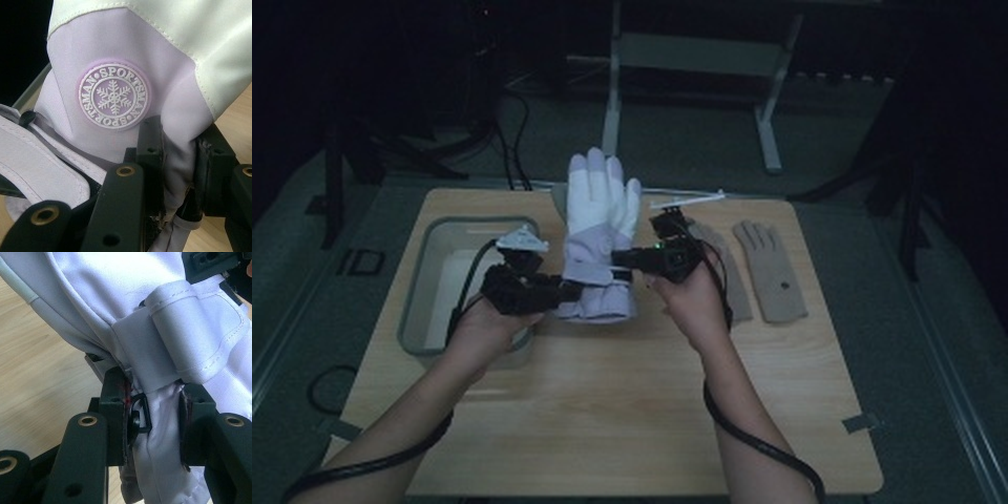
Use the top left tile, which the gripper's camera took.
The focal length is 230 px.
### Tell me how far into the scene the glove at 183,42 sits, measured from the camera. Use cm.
about 7.8cm

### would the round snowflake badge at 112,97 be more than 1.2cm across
yes

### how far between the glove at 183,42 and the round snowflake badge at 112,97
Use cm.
about 3.2cm

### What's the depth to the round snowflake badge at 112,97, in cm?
about 8.7cm

